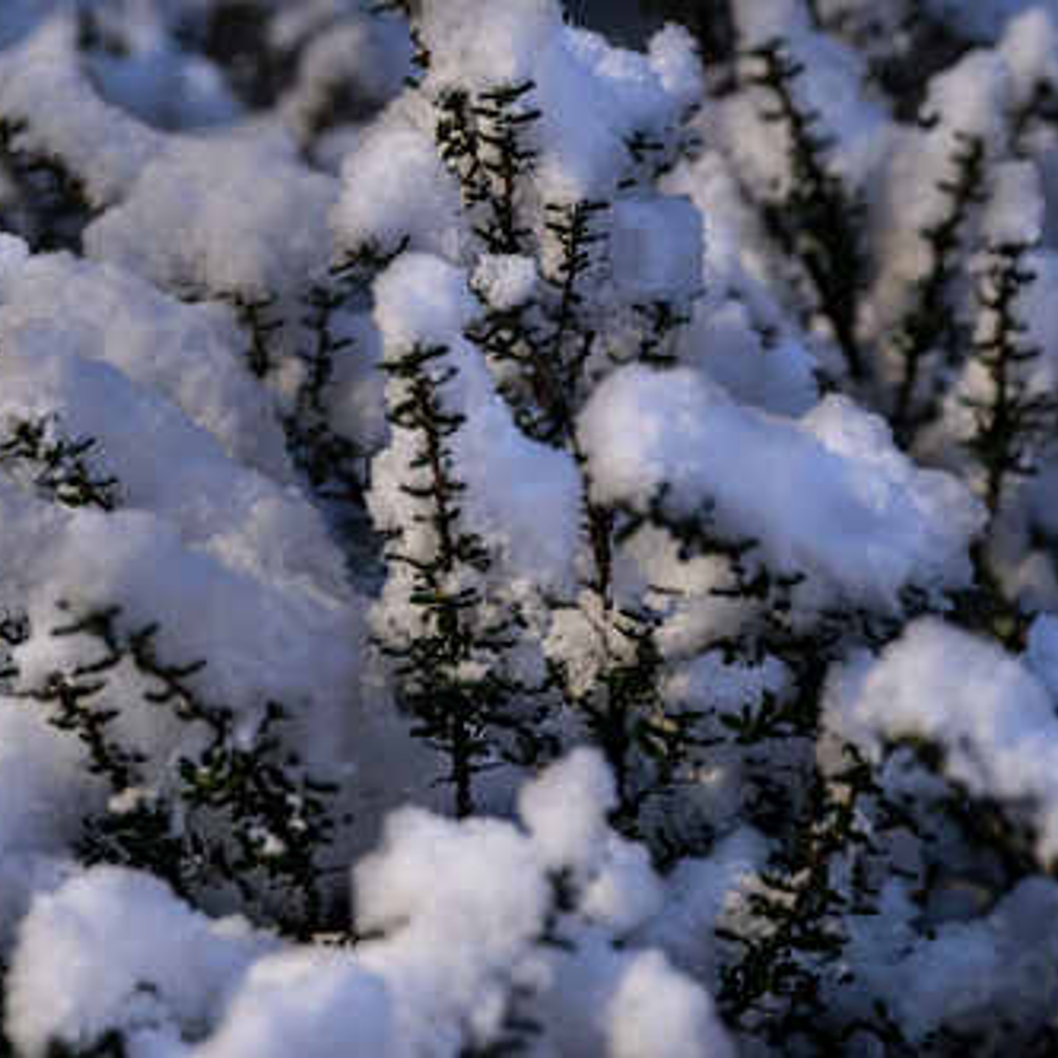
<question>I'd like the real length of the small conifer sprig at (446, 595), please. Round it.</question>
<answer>4 inches.</answer>
